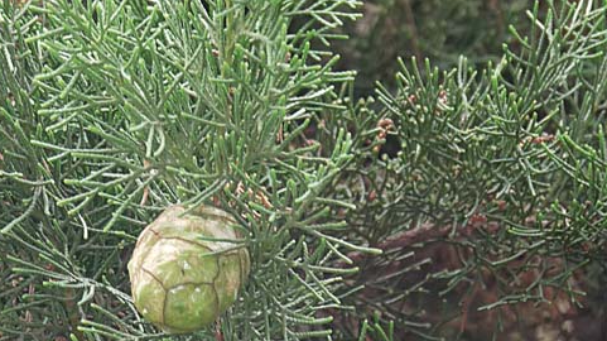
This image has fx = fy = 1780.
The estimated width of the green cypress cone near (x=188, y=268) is 27 millimetres.
